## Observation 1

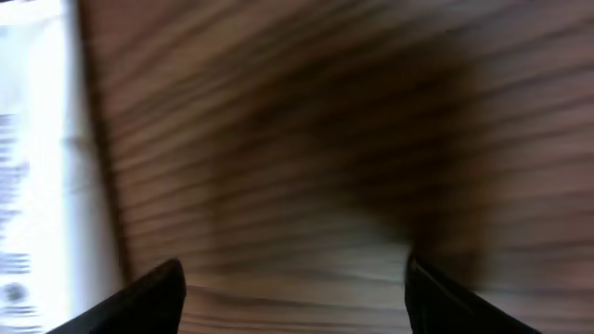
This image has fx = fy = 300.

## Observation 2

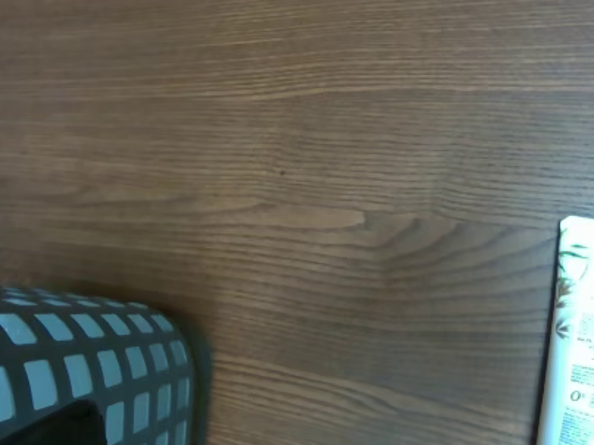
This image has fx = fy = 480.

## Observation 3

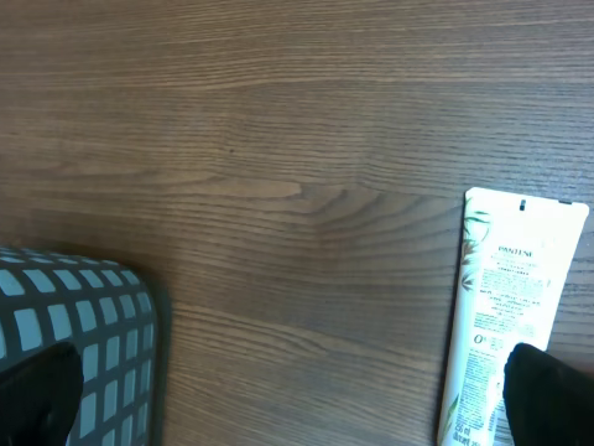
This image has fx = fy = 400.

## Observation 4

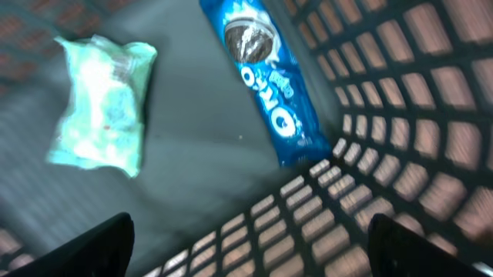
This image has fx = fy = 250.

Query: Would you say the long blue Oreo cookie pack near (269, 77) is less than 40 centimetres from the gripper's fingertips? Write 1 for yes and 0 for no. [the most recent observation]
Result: 1
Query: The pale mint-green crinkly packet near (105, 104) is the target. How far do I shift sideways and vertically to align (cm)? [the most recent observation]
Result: Shift it 12.8 centimetres left and 0.2 centimetres up.
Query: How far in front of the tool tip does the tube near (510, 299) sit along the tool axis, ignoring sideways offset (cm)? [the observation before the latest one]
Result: Roughly 15.0 centimetres ahead of the tips.
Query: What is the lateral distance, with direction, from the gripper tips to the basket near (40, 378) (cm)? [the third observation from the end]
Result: It's 14.3 centimetres left.
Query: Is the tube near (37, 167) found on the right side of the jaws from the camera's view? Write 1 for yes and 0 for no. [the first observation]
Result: 0
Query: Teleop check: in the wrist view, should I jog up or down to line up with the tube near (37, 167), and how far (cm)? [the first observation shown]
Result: That's 2.1 centimetres up, gripper frame.
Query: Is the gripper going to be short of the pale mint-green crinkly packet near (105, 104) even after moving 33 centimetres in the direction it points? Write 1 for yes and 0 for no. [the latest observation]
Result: 0
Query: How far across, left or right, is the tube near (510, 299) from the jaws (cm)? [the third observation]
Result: Just about 15.1 centimetres right.
